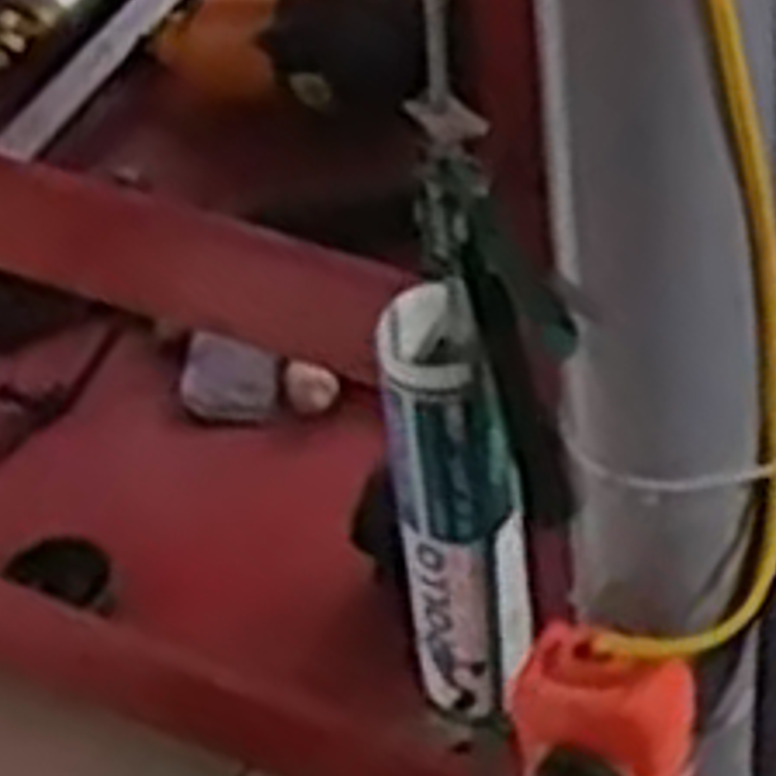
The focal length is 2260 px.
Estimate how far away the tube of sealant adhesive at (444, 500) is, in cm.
93.1
